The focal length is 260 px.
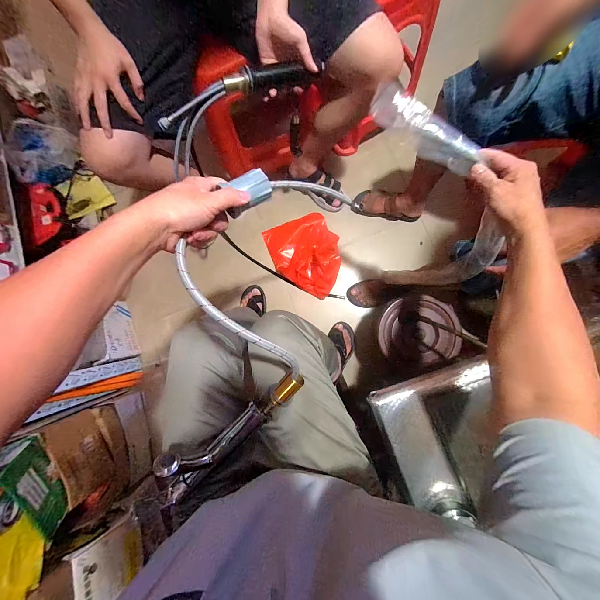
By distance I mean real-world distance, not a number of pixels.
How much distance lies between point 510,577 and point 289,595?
0.152 metres

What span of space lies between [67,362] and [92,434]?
2.680 feet

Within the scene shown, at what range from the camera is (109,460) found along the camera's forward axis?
832 mm

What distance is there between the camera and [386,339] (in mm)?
738

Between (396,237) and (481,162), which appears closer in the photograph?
(481,162)

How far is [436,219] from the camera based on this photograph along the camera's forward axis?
100.4cm

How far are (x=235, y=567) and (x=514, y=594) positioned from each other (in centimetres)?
19.6

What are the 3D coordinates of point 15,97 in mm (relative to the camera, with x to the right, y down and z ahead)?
(-1219, -868, 1091)

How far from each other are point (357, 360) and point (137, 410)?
886 millimetres

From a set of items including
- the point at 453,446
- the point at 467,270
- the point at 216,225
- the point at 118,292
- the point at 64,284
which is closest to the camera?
the point at 64,284

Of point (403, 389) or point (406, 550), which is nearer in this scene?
point (406, 550)

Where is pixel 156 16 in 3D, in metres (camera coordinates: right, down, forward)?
(-0.286, -0.567, 0.510)

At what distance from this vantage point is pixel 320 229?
0.906 metres

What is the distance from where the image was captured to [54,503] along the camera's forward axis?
2.033 ft

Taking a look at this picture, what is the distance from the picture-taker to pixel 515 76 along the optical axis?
490 millimetres

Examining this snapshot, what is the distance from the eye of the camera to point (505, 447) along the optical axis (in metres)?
0.257

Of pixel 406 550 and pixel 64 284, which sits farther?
pixel 64 284

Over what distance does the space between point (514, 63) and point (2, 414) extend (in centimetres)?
85.5

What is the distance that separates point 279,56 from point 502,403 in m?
0.739

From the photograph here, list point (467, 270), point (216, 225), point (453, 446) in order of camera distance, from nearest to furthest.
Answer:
1. point (216, 225)
2. point (453, 446)
3. point (467, 270)

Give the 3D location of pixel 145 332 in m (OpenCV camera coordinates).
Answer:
(-0.679, 0.141, 1.118)

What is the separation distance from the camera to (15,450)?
23.09 inches

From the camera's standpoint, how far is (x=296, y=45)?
1.666 feet
